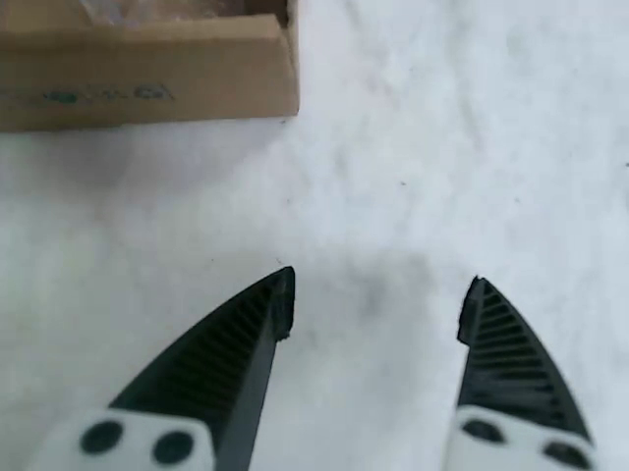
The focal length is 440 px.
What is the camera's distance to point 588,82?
17.5 centimetres

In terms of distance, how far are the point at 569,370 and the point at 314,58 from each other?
0.496 ft

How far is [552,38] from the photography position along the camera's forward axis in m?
0.177

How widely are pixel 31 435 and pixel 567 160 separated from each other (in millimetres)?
221

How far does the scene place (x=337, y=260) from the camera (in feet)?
0.542

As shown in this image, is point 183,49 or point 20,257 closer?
point 183,49

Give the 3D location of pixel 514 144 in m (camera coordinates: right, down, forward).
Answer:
(0.074, -0.035, 0.172)

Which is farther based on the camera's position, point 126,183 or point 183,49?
point 126,183

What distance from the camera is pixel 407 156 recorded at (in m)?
0.171

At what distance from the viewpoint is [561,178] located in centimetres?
17.0

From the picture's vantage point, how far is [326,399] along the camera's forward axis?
0.526 ft

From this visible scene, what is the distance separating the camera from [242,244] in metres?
0.165

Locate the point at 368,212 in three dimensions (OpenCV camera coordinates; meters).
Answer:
(0.017, -0.009, 0.168)

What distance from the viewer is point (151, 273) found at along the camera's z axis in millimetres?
163

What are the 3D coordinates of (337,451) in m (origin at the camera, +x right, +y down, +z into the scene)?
(0.005, 0.077, 0.158)

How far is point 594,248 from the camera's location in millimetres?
166

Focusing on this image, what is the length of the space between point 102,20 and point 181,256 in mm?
88

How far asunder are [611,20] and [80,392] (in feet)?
0.816

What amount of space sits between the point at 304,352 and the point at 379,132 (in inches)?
3.46

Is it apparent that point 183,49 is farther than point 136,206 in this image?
No

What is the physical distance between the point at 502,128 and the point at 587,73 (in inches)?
1.63
